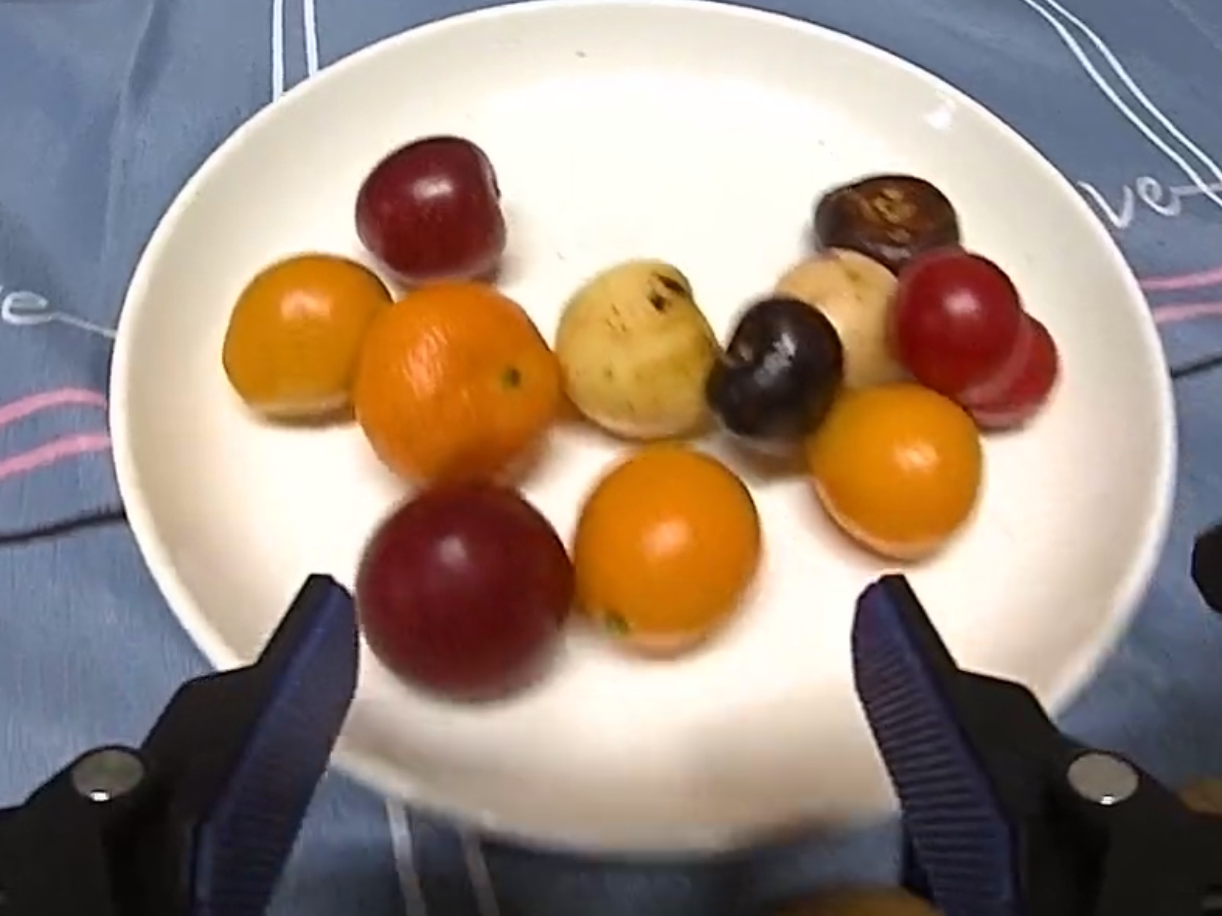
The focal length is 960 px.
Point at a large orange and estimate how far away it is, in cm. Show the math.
Location: (458, 376)
Opposite edges: (353, 384), (559, 384)
Span in pixels = 559 - 353 = 206 px
Real span: about 4.3 cm
Distance from the camera = focal length * real span / span in pixels = 960 * 4.3 / 206 = 20.0 cm
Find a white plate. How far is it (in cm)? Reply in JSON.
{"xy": [640, 124], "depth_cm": 29.7}
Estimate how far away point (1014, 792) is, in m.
0.070
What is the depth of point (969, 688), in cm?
8.7
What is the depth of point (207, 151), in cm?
29.5
